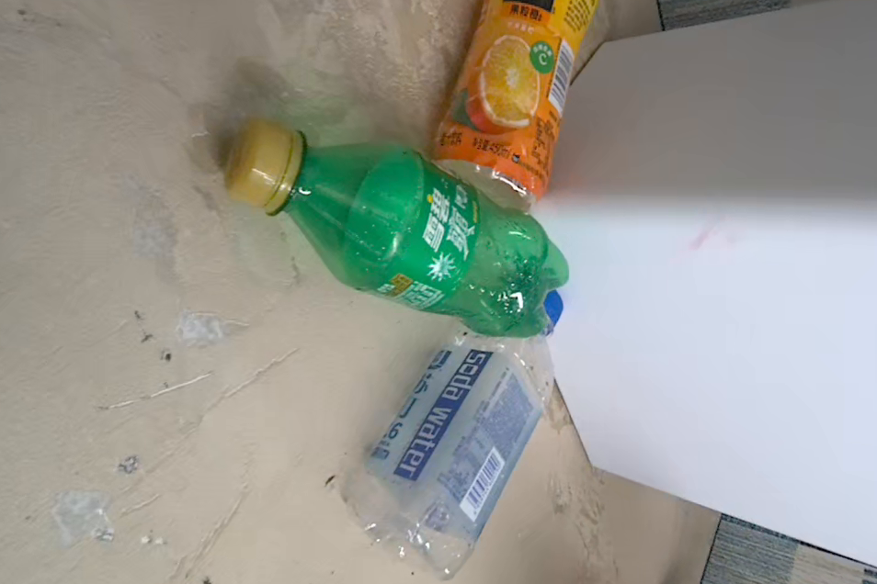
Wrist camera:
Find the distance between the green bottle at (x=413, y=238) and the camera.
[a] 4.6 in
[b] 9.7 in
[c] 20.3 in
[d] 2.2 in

[b]

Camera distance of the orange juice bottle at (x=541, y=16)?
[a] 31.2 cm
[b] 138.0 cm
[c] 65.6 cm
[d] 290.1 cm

[a]

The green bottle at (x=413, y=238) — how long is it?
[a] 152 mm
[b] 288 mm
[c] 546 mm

[a]

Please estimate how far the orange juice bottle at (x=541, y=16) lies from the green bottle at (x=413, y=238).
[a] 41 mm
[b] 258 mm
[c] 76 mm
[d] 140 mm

[d]

